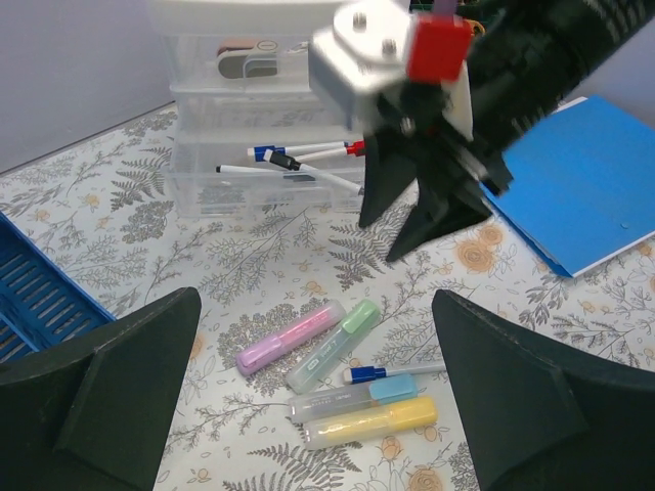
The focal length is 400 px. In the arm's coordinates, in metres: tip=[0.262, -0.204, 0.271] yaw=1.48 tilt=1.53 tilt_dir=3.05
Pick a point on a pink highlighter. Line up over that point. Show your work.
Pink highlighter: at (278, 343)
Spot straight below the gripper: (304, 442)
Offset right in the image ≈ -0.027 m
Offset up in the image ≈ 0.085 m
Image right, in the arm's axes = (cos(yaw), sin(yaw)) = (cos(1.48), sin(1.48)) = (0.091, 0.996)
Image up, in the arm's axes = (-sin(yaw), cos(yaw)) = (-0.996, 0.091)
Move = offset right · image right + offset up · image up = -0.027 · (0.091, 0.996) + 0.085 · (-0.996, 0.091) = (-0.087, -0.019) m
New position = tip + move = (0.262, -0.204) + (-0.087, -0.019) = (0.175, -0.223) m
Distance to move = √((-0.087)² + (-0.019)²) = 0.089 m
Lined up already (within 0.02 m)? 0.089 ≥ 0.02, so no
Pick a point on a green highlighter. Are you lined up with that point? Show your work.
Green highlighter: at (349, 332)
Spot straight below the gripper: (304, 442)
Offset right in the image ≈ 0.040 m
Offset up in the image ≈ 0.097 m
Image right, in the arm's axes = (cos(yaw), sin(yaw)) = (cos(1.48), sin(1.48)) = (0.091, 0.996)
Image up, in the arm's axes = (-sin(yaw), cos(yaw)) = (-0.996, 0.091)
Move = offset right · image right + offset up · image up = 0.040 · (0.091, 0.996) + 0.097 · (-0.996, 0.091) = (-0.093, 0.049) m
New position = tip + move = (0.262, -0.204) + (-0.093, 0.049) = (0.169, -0.155) m
Distance to move = √((-0.093)² + 0.049²) = 0.105 m
Lined up (within 0.02 m)? 0.105 ≥ 0.02, so no
